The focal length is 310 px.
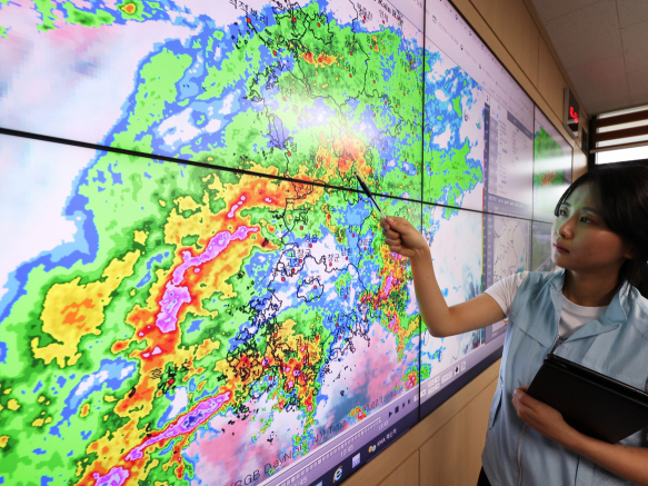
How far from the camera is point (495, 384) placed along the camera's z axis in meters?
1.79

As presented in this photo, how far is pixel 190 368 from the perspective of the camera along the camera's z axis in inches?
21.9

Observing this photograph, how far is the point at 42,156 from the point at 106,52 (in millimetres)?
179

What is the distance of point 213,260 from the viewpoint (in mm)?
586

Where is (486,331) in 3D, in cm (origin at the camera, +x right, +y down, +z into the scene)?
(87, 48, 163)

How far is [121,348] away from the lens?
483 mm

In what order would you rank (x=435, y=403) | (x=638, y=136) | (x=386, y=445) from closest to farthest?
(x=386, y=445)
(x=435, y=403)
(x=638, y=136)

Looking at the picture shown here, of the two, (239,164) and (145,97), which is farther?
(239,164)

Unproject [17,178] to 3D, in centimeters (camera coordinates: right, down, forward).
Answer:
(-39, -8, 40)

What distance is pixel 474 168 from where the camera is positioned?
1443 mm

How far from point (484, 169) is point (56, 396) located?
1.71 meters

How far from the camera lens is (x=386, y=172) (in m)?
0.98

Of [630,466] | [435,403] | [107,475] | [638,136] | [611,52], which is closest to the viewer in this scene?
[107,475]

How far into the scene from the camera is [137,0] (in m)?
0.49

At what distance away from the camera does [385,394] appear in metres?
1.01

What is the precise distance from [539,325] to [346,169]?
75 cm

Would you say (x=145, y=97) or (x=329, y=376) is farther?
(x=329, y=376)

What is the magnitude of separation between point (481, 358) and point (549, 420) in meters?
0.90

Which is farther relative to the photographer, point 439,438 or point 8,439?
point 439,438

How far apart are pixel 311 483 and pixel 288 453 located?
0.44 feet

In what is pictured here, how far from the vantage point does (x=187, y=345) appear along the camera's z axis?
55 cm

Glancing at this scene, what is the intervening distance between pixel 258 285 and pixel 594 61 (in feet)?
12.6

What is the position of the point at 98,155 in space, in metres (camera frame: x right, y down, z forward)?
(-0.33, -0.13, 0.46)
